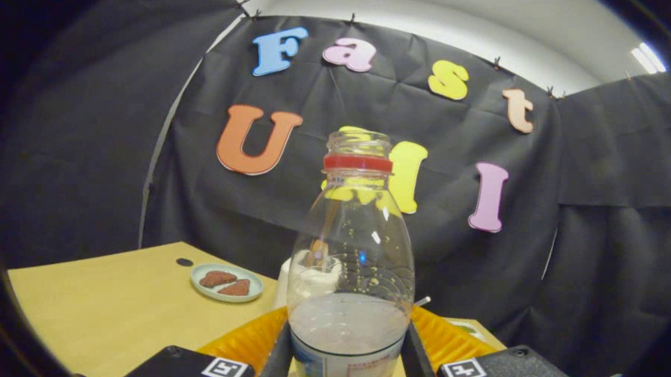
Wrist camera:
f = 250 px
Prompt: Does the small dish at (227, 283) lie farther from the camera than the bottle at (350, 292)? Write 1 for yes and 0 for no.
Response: 1

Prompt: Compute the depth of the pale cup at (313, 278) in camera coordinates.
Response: Approx. 95mm.

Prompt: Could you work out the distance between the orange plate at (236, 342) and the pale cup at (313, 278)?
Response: Approx. 54mm.

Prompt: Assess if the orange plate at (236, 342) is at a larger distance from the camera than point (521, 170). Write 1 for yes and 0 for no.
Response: 0

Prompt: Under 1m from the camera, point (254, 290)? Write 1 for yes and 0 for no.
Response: 1

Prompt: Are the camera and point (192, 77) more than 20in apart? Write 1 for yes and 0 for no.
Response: 1

